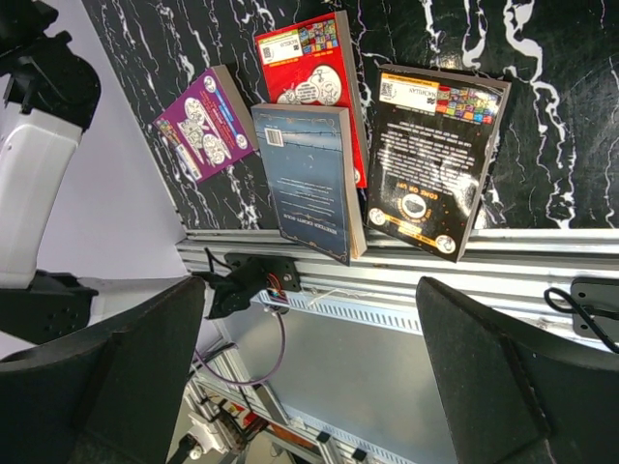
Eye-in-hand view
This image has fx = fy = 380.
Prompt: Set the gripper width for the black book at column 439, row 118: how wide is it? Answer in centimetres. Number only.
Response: 12.7

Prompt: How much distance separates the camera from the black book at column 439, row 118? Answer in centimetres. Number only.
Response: 37.3

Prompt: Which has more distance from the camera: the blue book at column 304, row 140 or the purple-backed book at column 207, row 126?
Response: purple-backed book

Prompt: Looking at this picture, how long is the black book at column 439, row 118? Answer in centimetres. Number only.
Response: 19.7

